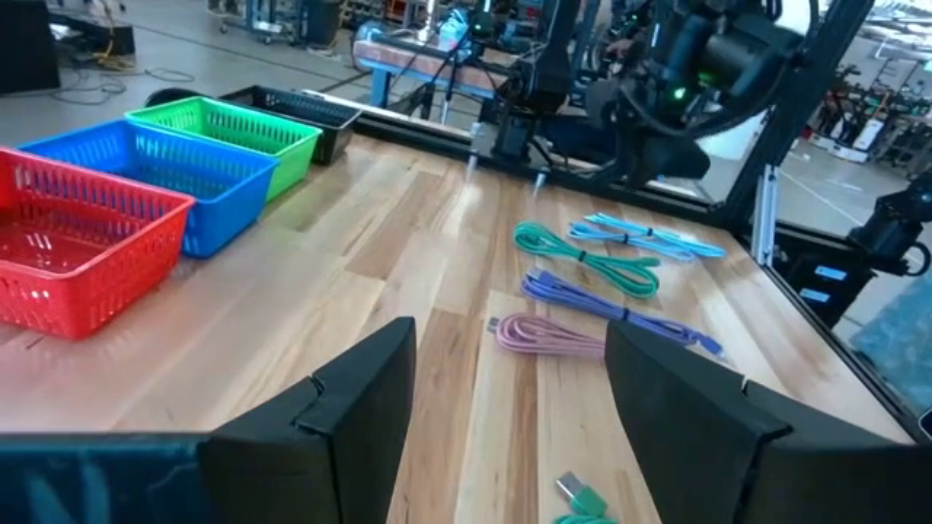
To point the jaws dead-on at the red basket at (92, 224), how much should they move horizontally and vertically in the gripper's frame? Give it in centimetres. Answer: Left 29.4 centimetres, down 3.4 centimetres
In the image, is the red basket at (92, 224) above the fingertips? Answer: Yes
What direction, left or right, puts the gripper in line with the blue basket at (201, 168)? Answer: Left
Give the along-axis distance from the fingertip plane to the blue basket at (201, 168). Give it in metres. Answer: 0.347 metres
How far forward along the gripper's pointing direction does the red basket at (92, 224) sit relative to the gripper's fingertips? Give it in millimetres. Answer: 242 millimetres
